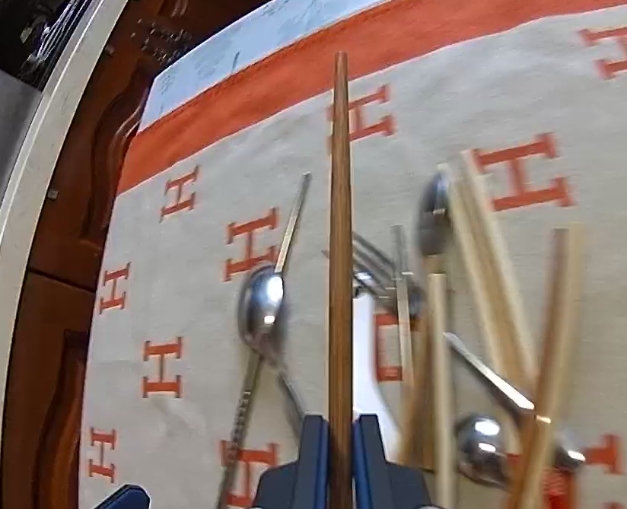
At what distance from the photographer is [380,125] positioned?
28.1cm

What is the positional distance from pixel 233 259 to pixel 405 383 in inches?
6.14

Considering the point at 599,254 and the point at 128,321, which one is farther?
the point at 128,321

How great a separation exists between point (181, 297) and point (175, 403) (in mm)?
79

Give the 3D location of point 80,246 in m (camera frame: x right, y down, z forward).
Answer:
(-0.280, -0.015, 0.511)

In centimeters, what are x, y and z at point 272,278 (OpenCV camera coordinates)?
(-2.5, 1.4, 28.0)

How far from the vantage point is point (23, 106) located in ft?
1.640

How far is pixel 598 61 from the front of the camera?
0.682 feet

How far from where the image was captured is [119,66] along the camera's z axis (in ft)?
1.931

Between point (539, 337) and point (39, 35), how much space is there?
0.922 metres

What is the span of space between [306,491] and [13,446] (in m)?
0.461

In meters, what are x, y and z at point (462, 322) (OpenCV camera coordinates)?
(0.069, 0.031, 0.208)

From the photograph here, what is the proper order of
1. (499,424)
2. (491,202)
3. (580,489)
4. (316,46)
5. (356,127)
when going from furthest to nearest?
(316,46), (356,127), (491,202), (499,424), (580,489)

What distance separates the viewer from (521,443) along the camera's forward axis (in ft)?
0.544

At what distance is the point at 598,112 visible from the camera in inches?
7.87

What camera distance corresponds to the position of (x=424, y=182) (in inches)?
9.72

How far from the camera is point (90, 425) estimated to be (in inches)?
14.27

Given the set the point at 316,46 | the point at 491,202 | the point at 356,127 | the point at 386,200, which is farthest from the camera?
the point at 316,46

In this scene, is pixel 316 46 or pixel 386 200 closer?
pixel 386 200

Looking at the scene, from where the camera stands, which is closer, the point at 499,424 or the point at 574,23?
the point at 499,424

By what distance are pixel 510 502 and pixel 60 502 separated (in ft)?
1.572

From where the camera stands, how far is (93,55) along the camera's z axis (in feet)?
1.761

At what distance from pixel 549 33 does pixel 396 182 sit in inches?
5.35
